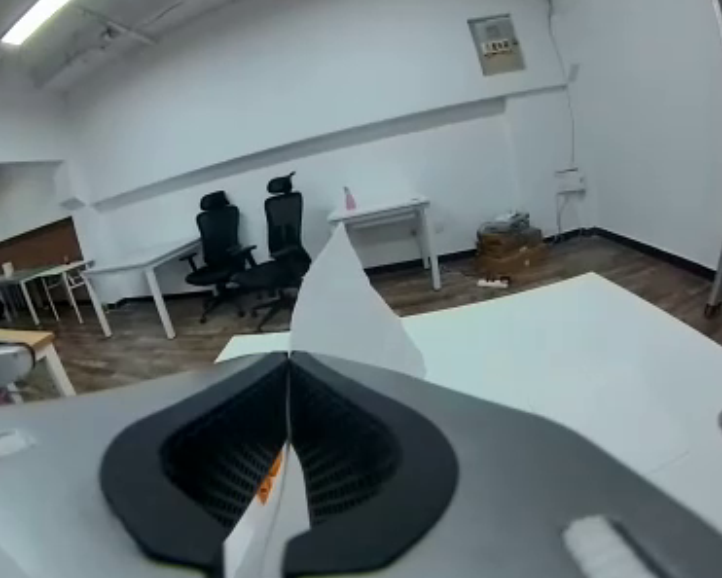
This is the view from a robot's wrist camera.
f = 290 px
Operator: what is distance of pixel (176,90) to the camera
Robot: Its depth is about 1.90 m.
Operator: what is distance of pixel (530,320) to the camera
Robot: Its depth is about 0.52 m.
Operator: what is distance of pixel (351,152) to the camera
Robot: Its depth is about 2.21 m.
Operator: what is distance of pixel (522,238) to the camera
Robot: Its depth is about 2.18 m.
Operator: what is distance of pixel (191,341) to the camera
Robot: Its depth is about 2.07 m.
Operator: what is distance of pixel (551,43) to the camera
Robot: Its depth is about 1.72 m.
